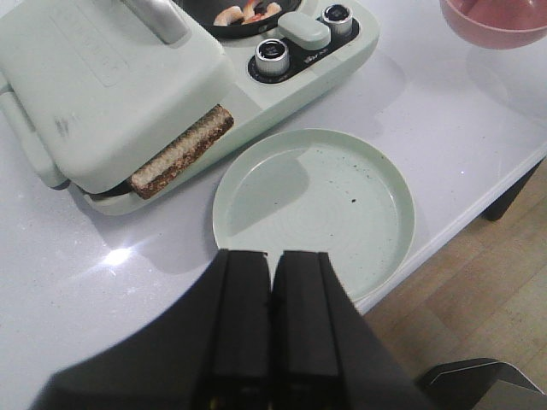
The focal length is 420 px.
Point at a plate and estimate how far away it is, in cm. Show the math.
Location: (306, 190)
Edge pixels: (226, 174), (411, 238)
Size in pixels = sqrt((411 - 226)^2 + (238 - 174)^2) = 196 px
True size: about 18.2 cm
Depth = focal length * true size / size in pixels = 420 * 18.2 / 196 = 39.0 cm
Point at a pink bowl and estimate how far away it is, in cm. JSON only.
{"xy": [475, 23], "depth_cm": 42.1}
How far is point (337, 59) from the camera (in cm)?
42.7
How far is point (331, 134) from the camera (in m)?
0.428
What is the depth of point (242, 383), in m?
0.070
